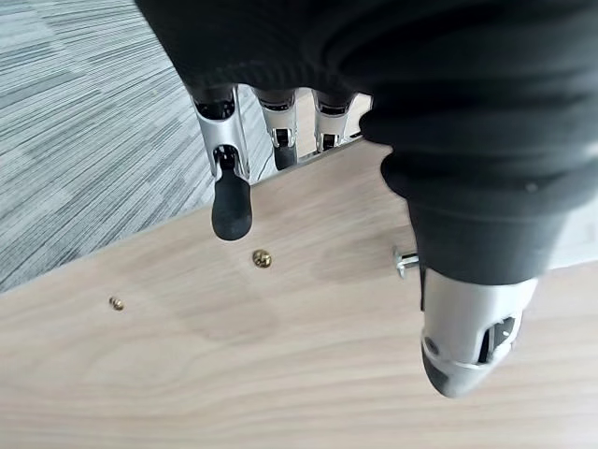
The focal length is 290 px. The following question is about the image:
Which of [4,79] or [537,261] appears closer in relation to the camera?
[537,261]

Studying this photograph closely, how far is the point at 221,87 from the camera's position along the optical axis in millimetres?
97

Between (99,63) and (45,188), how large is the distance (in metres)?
0.481

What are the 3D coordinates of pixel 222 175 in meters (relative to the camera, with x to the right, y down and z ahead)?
(-0.034, -0.028, 0.123)

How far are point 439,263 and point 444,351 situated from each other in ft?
0.091

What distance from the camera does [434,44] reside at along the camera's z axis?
0.044 m

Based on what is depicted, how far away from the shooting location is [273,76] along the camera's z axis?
2.66 inches

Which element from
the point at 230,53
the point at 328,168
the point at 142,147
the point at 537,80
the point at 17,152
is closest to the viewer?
the point at 537,80

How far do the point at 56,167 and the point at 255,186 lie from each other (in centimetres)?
88.3

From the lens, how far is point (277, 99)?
147mm

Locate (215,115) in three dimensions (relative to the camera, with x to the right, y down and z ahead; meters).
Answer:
(-0.034, -0.048, 0.113)

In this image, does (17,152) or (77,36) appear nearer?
(17,152)

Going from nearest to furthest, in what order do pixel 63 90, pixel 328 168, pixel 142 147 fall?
pixel 328 168 < pixel 63 90 < pixel 142 147

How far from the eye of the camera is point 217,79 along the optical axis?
7.6 cm

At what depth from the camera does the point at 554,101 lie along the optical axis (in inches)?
1.67

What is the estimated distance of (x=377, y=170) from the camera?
0.292 feet

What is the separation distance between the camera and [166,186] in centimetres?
102.5

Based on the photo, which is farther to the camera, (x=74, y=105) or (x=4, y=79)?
(x=74, y=105)

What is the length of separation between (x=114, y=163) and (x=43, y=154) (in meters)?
0.174

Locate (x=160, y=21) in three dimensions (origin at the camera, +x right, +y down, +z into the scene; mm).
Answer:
(-32, -48, 65)

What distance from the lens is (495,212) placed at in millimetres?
51

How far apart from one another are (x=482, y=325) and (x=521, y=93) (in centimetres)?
4.8
